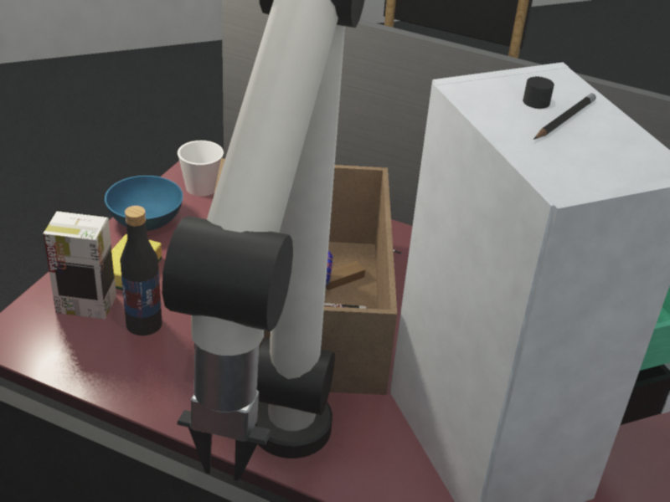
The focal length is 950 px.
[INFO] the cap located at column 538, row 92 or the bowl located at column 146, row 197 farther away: bowl
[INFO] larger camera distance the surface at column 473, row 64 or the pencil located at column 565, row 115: surface at column 473, row 64
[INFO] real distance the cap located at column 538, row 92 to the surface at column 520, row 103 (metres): 0.03
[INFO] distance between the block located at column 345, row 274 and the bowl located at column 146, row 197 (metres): 0.44
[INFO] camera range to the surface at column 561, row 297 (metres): 1.06
